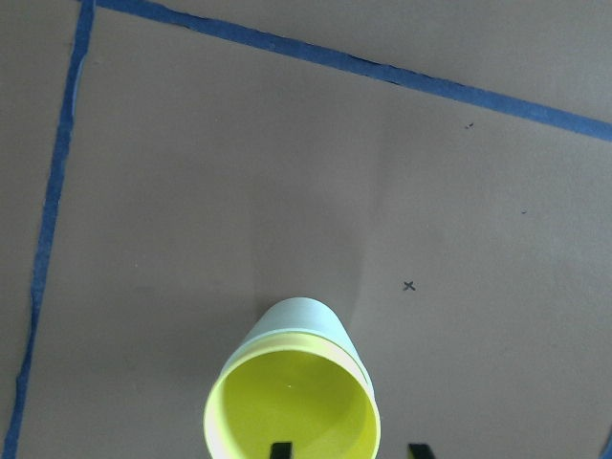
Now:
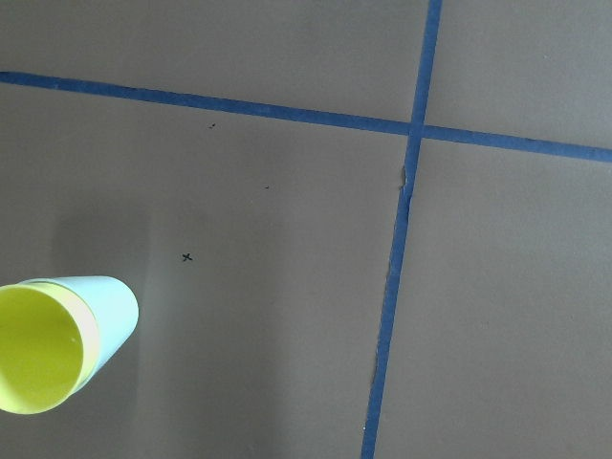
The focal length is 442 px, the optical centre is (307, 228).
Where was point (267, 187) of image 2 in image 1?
[524, 212]
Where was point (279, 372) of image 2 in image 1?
[497, 428]
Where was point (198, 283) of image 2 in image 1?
[418, 317]
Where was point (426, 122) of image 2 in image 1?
out of view
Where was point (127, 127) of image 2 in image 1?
[359, 114]
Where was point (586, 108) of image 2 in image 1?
out of view
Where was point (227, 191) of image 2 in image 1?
[473, 211]
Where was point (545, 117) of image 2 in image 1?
out of view
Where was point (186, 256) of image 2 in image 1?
[409, 285]
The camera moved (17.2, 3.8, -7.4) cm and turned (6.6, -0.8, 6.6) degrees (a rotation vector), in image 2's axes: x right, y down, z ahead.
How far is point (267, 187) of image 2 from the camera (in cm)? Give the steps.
Match in image 1: (524, 212)
Lens distortion: small
Corrected for the turn = (524, 212) rotated by (-6.6, 0.8, -6.6) degrees = (531, 238)
Shift in x = 531 − 267 = 264 px
Pixels from centre = 531 − 307 = 224 px
Depth = (focal length × move right − pixels from centre × move ahead) / shift = (442 × 17.2 − 224 × (-7.4)) / 264 = (7602.4 − (-1657.6)) / 264 = 9260 / 264 = 35.1 cm
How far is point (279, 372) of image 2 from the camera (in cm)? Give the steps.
Match in image 1: (497, 428)
Lens distortion: small
Corrected for the turn = (497, 428) rotated by (-6.6, 0.8, -6.6) degrees = (542, 469)
Shift in x = 542 − 279 = 263 px
Pixels from centre = 542 − 307 = 235 px
Depth = (focal length × move right − pixels from centre × move ahead) / shift = (442 × 17.2 − 235 × (-7.4)) / 263 = (7602.4 − (-1739)) / 263 = 9341.4 / 263 = 35.5 cm
